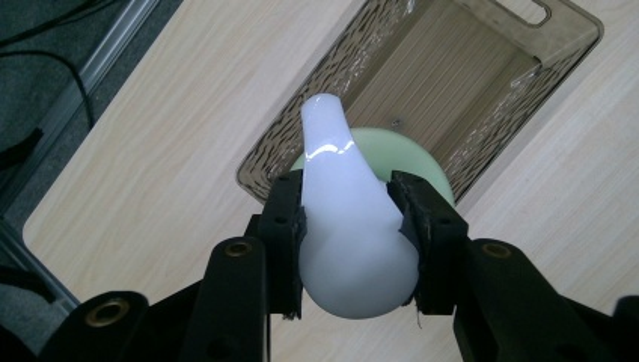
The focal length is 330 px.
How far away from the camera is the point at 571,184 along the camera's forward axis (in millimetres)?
306

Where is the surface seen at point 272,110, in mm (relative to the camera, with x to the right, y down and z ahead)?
(-51, -75, 348)

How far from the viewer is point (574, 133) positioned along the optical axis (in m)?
0.30

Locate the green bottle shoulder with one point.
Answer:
(422, 151)

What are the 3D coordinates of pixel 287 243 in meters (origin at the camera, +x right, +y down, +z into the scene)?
(-0.008, 0.015, 0.077)

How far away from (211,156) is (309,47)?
0.16 m

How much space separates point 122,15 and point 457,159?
1.17m

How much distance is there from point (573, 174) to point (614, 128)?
0.175ft

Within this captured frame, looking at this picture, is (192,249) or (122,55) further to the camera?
(122,55)

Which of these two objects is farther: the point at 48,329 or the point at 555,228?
the point at 48,329

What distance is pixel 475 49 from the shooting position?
1.031 feet

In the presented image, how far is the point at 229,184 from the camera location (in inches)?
14.06

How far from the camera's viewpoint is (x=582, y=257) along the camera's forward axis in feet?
1.00

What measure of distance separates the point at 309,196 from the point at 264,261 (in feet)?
0.11

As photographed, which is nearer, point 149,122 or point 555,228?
point 555,228

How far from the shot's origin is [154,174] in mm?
370

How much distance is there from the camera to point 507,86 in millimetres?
311

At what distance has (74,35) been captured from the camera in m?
1.07
